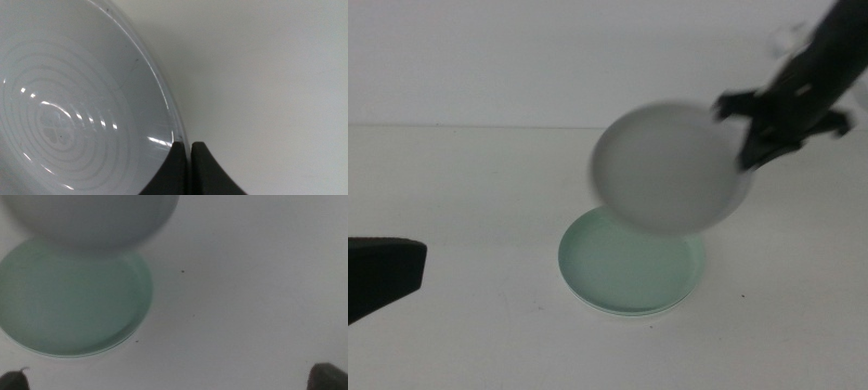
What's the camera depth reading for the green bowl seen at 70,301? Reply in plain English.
20.7 in, roughly.
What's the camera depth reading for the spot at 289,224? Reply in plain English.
25.9 in, roughly.
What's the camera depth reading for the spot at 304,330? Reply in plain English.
21.7 in, roughly.
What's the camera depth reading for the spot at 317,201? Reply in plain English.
27.4 in, roughly.
